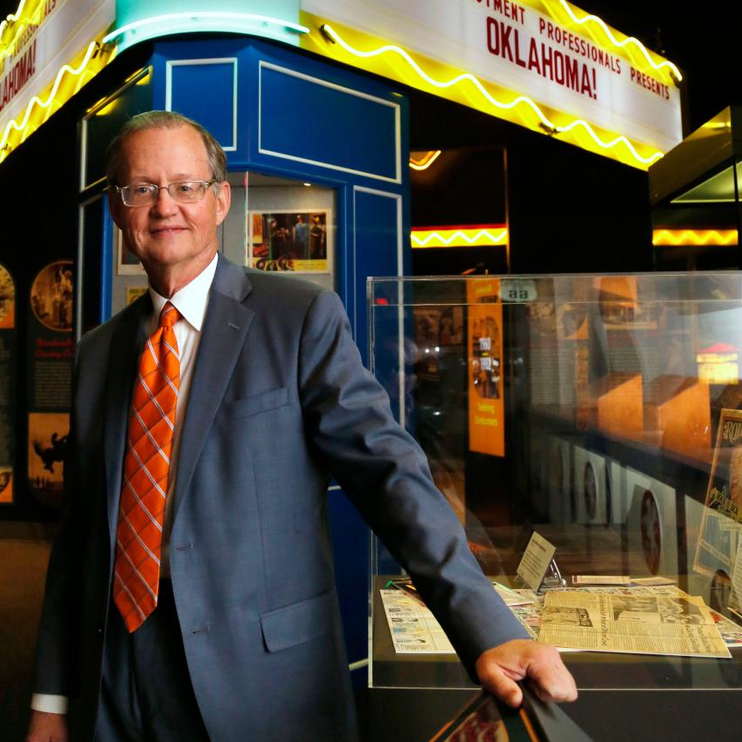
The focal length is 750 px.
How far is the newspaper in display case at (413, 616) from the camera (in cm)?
198.4
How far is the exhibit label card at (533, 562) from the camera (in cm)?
216.0
